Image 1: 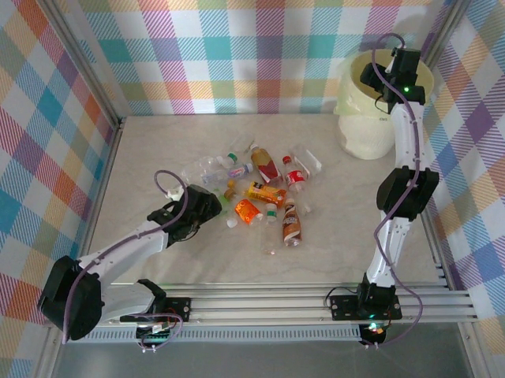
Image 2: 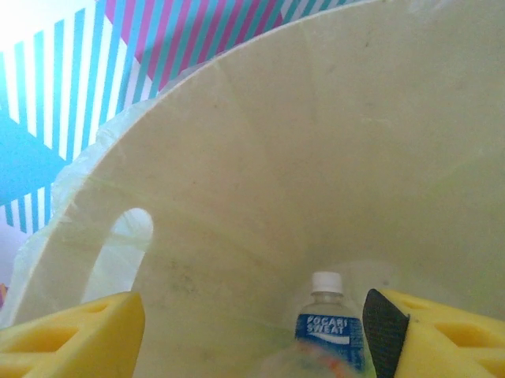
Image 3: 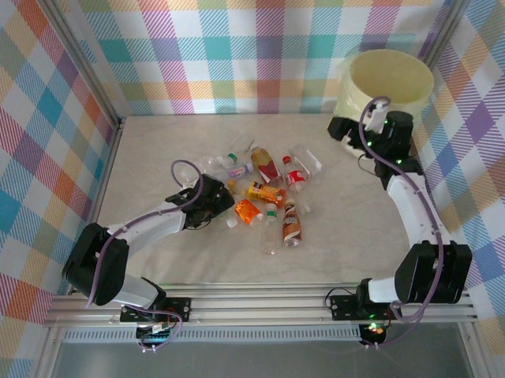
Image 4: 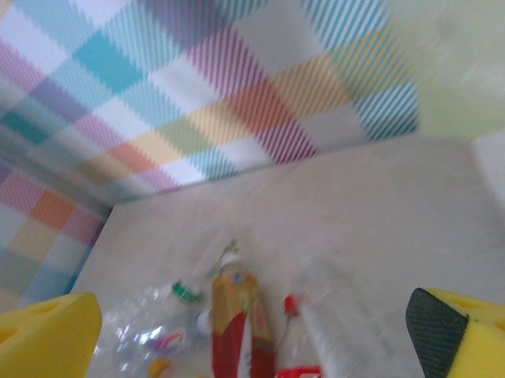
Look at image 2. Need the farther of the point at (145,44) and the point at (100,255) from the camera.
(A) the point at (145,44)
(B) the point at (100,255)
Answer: A
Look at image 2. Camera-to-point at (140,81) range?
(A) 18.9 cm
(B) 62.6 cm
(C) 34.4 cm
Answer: A
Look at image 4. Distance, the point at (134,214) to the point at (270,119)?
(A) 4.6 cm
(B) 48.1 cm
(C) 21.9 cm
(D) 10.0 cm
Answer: B
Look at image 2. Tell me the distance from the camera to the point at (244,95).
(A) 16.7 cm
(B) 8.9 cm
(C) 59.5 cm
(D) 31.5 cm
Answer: A
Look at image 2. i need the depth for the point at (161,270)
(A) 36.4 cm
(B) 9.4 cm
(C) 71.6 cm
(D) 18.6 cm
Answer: D
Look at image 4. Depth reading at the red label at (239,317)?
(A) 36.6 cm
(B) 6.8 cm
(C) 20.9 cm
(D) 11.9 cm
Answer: A
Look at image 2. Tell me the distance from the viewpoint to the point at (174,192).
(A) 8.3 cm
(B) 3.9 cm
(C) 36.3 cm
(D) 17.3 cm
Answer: D
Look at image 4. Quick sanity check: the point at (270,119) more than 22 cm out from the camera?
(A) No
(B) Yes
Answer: B
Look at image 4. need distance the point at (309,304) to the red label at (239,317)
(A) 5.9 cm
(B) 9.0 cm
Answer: B
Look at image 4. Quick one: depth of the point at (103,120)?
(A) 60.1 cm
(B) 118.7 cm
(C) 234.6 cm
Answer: A
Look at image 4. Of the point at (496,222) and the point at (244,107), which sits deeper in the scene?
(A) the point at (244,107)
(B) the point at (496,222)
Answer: A
